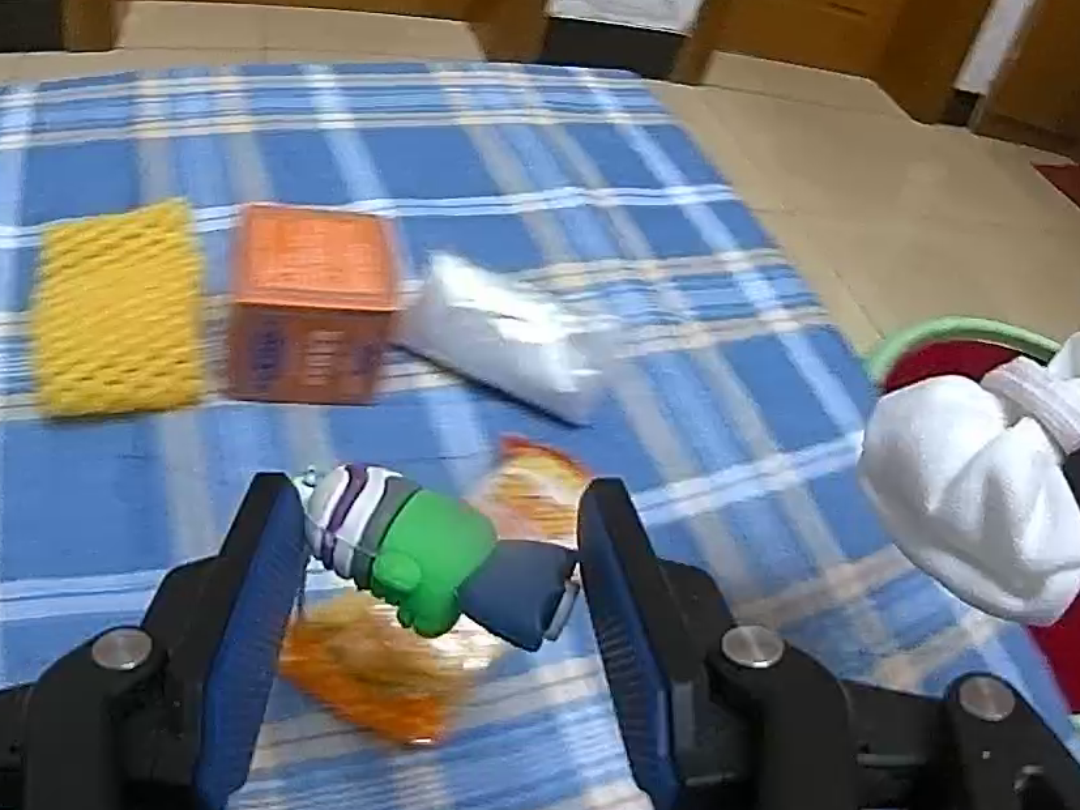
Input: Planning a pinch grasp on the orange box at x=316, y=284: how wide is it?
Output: approximately 1.8 inches
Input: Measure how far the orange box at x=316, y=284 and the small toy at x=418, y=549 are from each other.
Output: approximately 4.7 inches
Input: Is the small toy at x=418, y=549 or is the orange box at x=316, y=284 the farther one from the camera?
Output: the orange box
